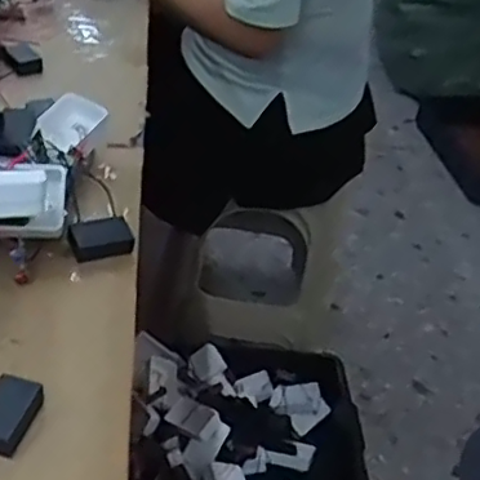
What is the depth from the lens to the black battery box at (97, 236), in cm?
60.4
